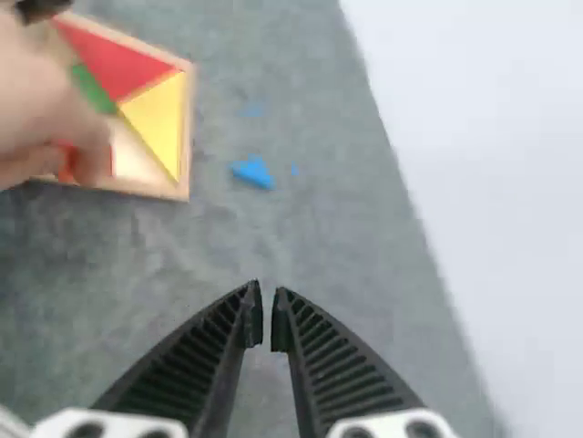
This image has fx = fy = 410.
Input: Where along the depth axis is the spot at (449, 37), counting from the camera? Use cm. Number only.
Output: 50.6
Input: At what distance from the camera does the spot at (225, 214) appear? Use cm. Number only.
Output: 34.5
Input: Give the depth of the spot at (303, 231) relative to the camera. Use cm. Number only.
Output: 39.8
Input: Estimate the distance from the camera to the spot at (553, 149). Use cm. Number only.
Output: 48.2
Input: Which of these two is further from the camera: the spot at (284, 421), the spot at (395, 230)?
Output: spot at (395, 230)
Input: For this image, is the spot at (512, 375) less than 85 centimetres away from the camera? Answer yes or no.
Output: yes
